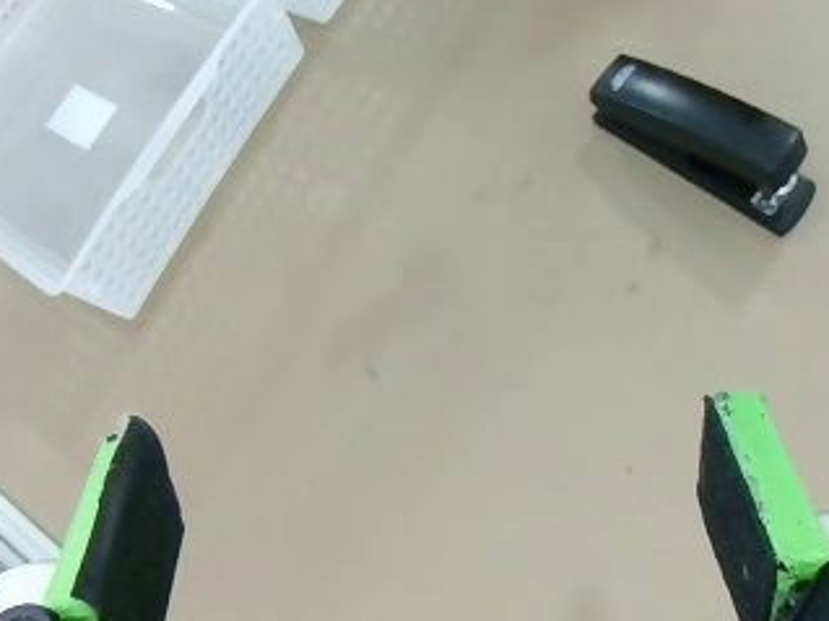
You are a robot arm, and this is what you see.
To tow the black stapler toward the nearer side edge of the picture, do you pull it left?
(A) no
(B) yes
(A) no
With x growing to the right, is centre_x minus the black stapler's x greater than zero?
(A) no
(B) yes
(A) no
